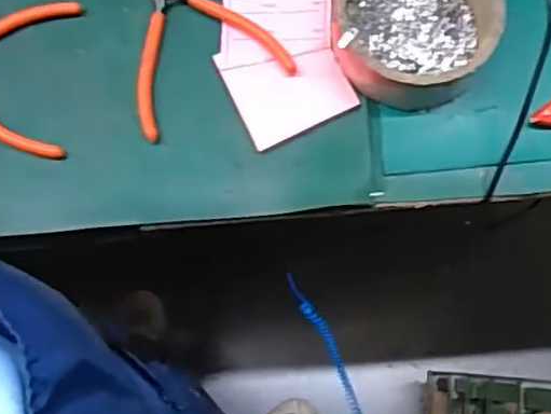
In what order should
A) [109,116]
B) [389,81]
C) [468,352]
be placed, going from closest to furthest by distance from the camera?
[389,81], [109,116], [468,352]

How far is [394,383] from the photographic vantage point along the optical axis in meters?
1.185

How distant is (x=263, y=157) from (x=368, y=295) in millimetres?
803

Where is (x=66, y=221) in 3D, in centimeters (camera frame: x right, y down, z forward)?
(-15.3, 1.1, 52.7)

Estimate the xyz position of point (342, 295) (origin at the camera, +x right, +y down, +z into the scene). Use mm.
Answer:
(126, 167, 1295)

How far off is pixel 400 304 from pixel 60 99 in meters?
0.870

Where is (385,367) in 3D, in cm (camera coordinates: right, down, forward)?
(19.4, 28.2, 120.2)

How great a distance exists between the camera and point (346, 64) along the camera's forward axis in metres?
0.548

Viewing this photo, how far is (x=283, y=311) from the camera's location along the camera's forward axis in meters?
1.494

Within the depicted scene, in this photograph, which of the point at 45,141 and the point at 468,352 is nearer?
the point at 45,141

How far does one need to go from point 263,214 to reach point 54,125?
0.564ft

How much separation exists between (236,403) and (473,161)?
781mm

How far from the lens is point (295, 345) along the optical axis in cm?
150.5

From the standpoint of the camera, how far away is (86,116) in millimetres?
548

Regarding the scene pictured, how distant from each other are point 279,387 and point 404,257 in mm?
328

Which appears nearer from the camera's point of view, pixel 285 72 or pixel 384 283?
pixel 285 72

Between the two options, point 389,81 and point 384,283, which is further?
point 384,283

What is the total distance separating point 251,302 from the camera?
1501mm

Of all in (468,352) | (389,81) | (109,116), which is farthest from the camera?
(468,352)

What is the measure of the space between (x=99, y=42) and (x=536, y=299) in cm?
94.7

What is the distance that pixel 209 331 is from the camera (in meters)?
1.532

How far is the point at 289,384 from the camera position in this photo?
3.889 feet

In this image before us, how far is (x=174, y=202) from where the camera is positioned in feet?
1.735
